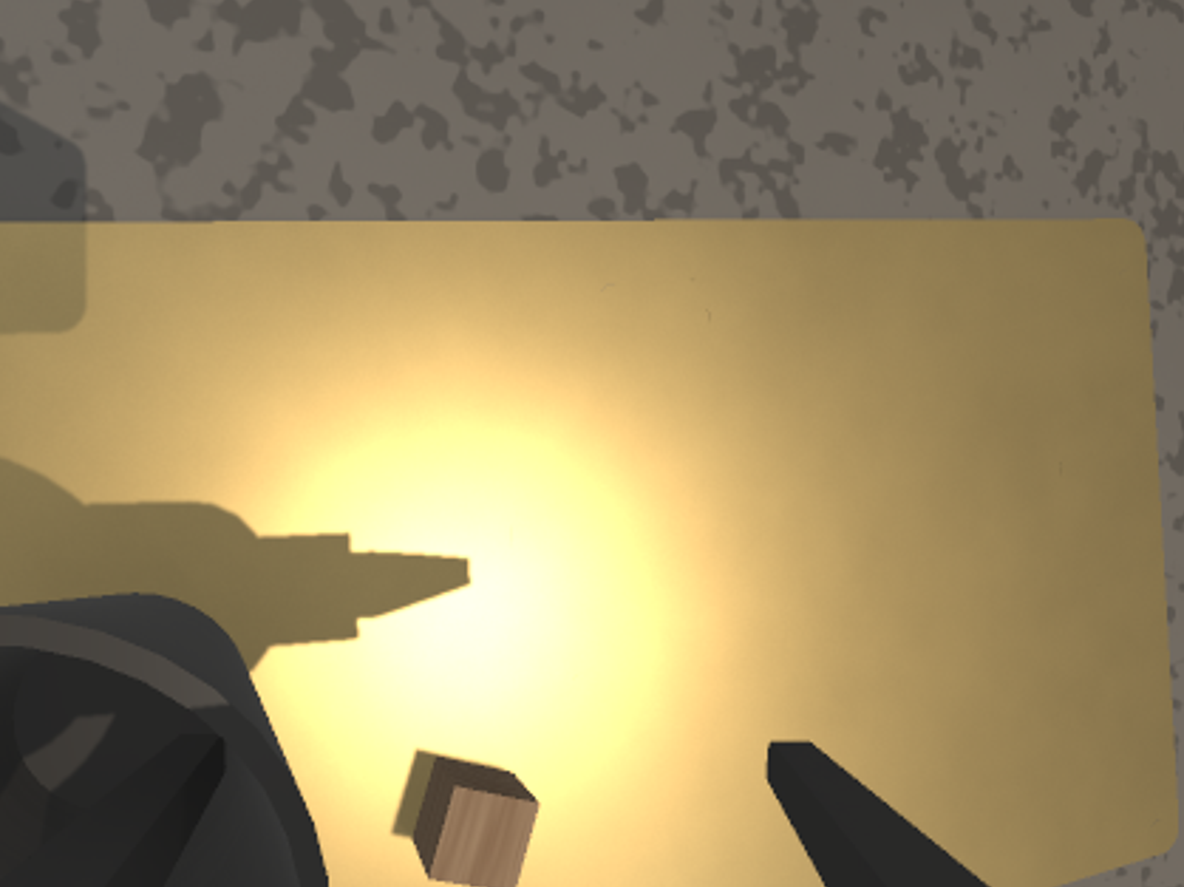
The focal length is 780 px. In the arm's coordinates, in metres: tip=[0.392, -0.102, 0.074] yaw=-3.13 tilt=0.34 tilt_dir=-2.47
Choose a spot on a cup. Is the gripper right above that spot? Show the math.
Cup: at (15, 769)
Going straight down, the gripper lands at: (398, 638)
Gap right in the picture ≈ -0.077 m
Gap up in the picture ≈ -0.021 m
Picture right, in the arm's axes = (cos(yaw), sin(yaw)) = (cos(-3.13), sin(-3.13)) = (-1.000, -0.012)
Picture up, in the arm's axes = (-sin(yaw), cos(yaw)) = (0.012, -1.000)
Move = gap right × picture right + gap up × picture up = -0.077 × (-1.000, -0.012) + (-0.021) × (0.012, -1.000) = (0.077, 0.022) m
Target = tip + move = (0.392, -0.102) + (0.077, 0.022) = (0.469, -0.080) m
Distance to move = √(0.077² + 0.022²) = 0.080 m
Lined up (within 0.02 m)? 0.080 ≥ 0.02, so no
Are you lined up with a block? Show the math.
Block: at (474, 826)
Going straight down, the gripper lands at: (398, 638)
Gap right in the picture ≈ 0.015 m
Gap up in the picture ≈ -0.037 m
Picture right, in the arm's axes = (cos(yaw), sin(yaw)) = (cos(-3.13), sin(-3.13)) = (-1.000, -0.012)
Picture up, in the arm's axes = (-sin(yaw), cos(yaw)) = (0.012, -1.000)
Move = gap right × picture right + gap up × picture up = 0.015 × (-1.000, -0.012) + (-0.037) × (0.012, -1.000) = (-0.015, 0.037) m
Target = tip + move = (0.392, -0.102) + (-0.015, 0.037) = (0.377, -0.065) m
Distance to move = √((-0.015)² + 0.037²) = 0.040 m
Lined up (within 0.02 m)? 0.040 ≥ 0.02, so no
